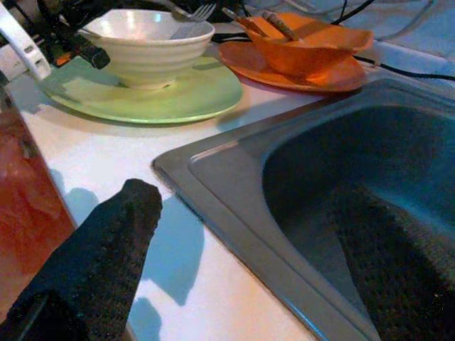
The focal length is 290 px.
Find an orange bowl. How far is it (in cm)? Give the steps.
Pixel: (330, 52)
Edges: (247, 34), (347, 57)
Apparent span = √((347 - 247)² + (57 - 34)²) = 103 px
Real span ≈ 13.2 cm
Depth = focal length × real span / apparent span = 290 × 13.2 / 103 = 37.2 cm
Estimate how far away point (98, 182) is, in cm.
20.7
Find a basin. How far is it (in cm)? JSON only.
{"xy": [263, 181], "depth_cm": 23.8}
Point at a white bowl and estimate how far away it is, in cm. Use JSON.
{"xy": [147, 60], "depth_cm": 27.0}
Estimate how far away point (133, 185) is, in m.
0.09
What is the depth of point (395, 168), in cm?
41.2
